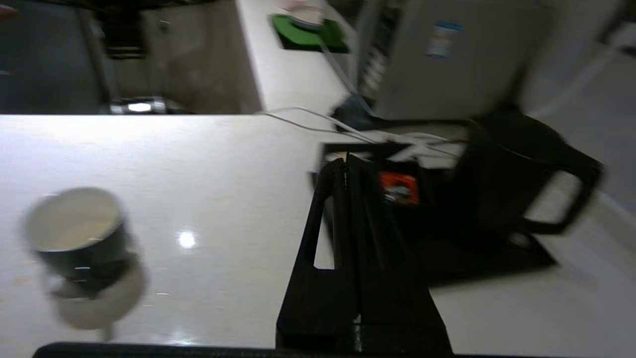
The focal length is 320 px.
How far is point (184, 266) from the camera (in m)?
0.411
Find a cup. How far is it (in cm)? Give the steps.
Position in the image: (73, 225)
Opposite edges: (48, 196), (122, 274)
Size in the image = sqrt((122 - 48)**2 + (274 - 196)**2) = 108 px
True size ~ 11.5 cm
Depth = focal length * true size / size in the image = 320 * 11.5 / 108 = 34.1 cm
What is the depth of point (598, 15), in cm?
57.8
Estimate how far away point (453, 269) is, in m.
0.456
